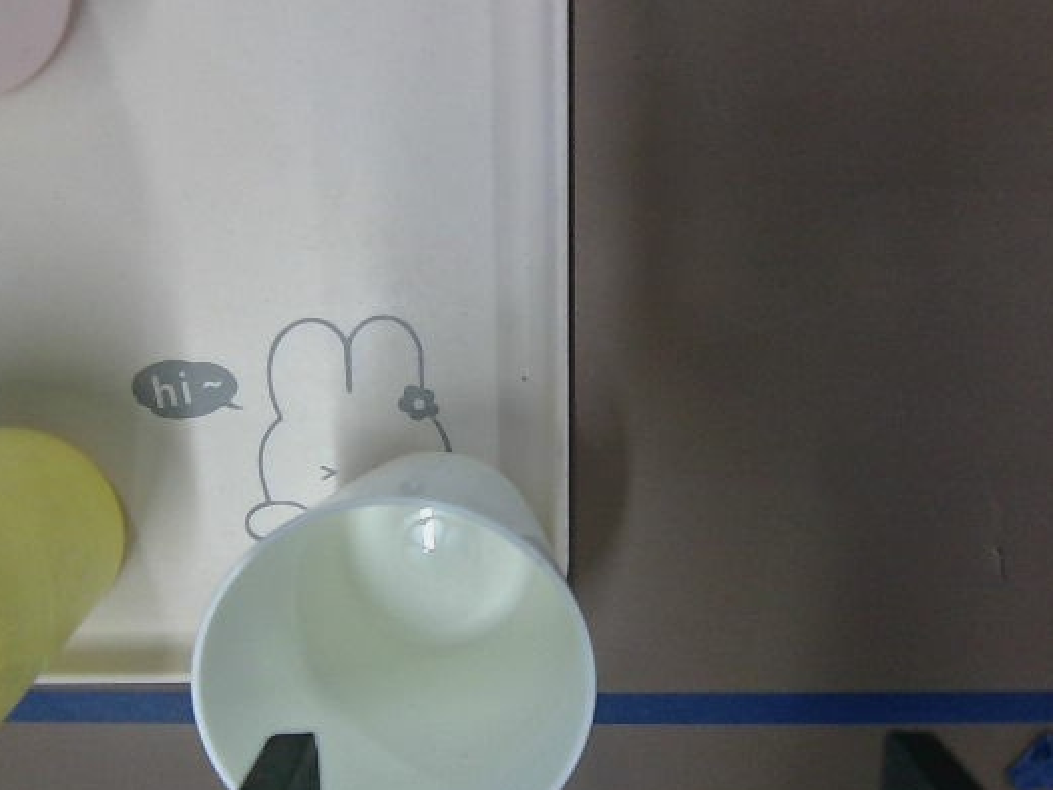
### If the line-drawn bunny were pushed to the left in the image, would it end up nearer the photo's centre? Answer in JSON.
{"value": "no"}

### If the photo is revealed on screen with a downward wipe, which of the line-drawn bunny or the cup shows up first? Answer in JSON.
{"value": "the line-drawn bunny"}

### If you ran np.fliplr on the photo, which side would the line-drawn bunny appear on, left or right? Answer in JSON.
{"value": "right"}

